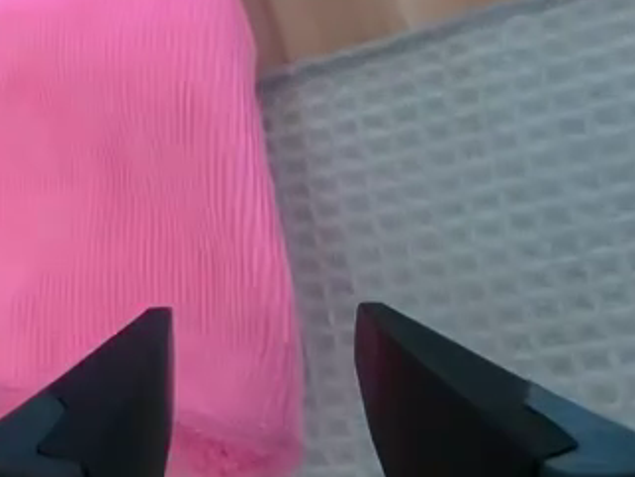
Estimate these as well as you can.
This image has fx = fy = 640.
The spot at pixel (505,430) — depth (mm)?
68 mm.
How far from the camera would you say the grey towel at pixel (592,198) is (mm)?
164 mm.
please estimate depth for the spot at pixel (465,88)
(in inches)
6.7 in.
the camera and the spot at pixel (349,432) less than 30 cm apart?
Yep.
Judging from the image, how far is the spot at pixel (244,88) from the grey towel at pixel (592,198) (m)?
0.087 m.
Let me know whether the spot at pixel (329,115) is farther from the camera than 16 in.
Nope.
